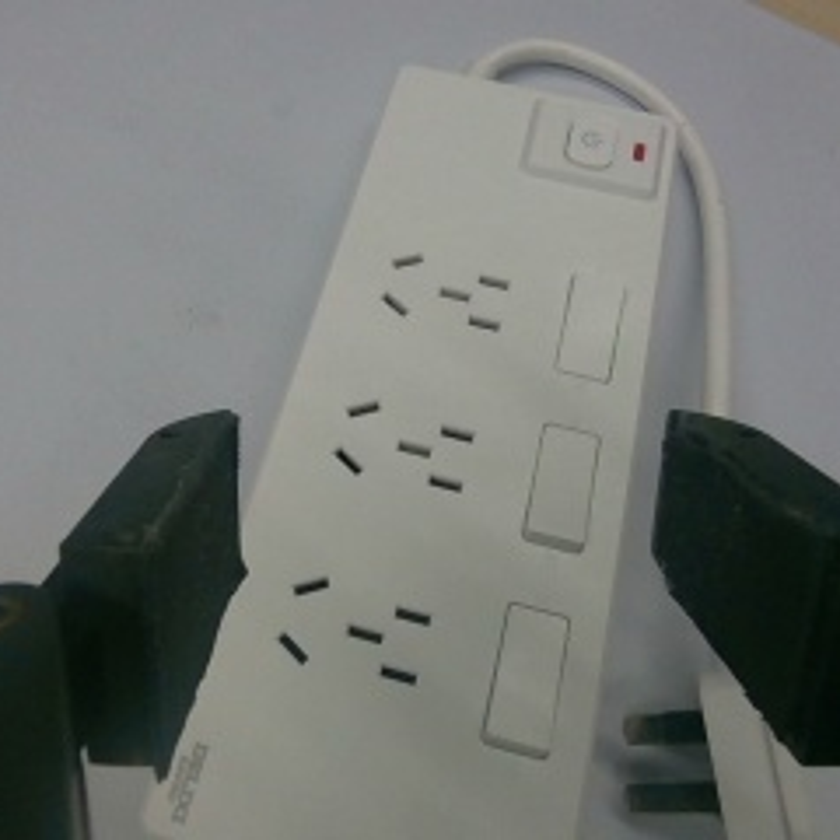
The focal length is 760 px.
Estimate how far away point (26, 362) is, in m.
0.217
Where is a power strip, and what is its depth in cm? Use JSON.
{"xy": [393, 715], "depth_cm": 15.9}
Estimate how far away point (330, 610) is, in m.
0.167
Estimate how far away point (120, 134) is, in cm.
25.0
